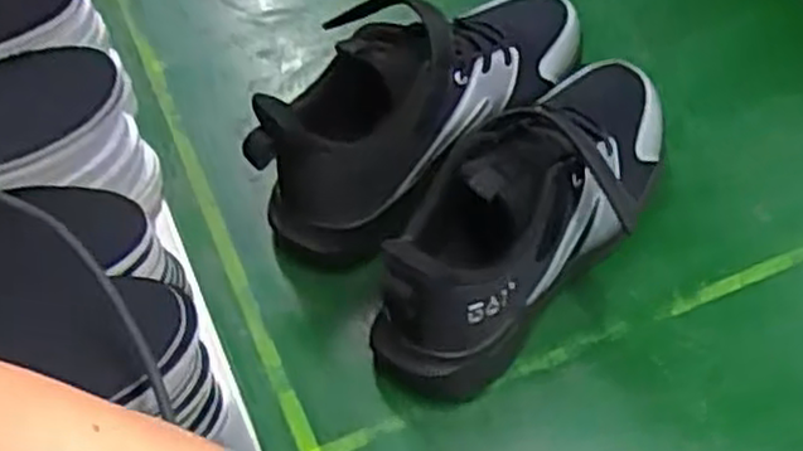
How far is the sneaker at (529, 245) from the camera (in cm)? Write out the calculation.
Edge pixels: (646, 73), (380, 371)
Real span across the line of sight ~ 24.3 cm
Span in the image = sqrt((646 - 380)**2 + (371 - 73)**2) = 399 px
Focal length ~ 880 px
Distance from the camera = focal length * real span / span in the image = 880 * 24.3 / 399 = 53.6 cm
